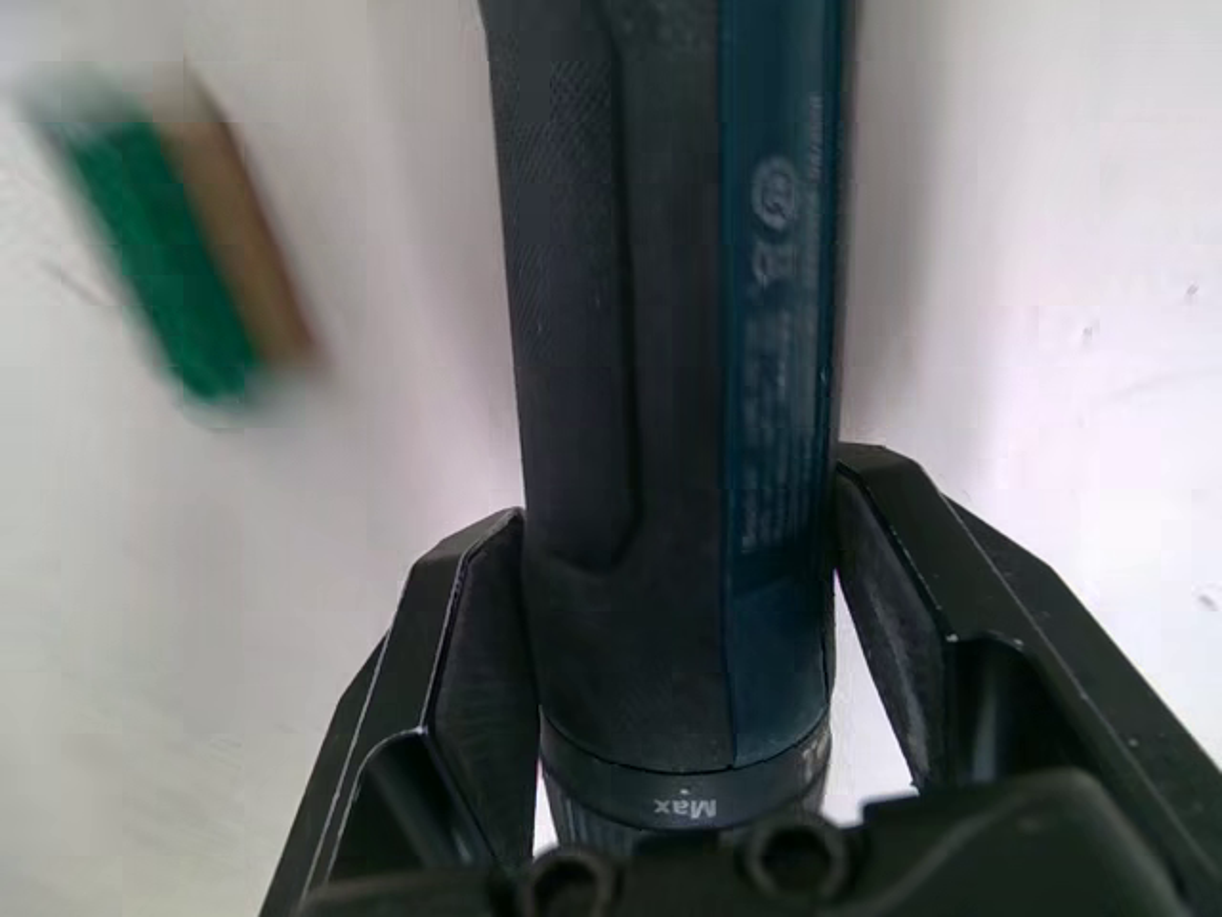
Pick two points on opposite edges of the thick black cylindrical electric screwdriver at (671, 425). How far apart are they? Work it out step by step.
Real size: about 3.3 cm
Edge pixels: (520, 425), (835, 425)
Size in the image = 835 - 520 = 315 px
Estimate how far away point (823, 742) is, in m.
0.09
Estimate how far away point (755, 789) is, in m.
0.09
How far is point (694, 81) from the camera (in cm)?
6.2
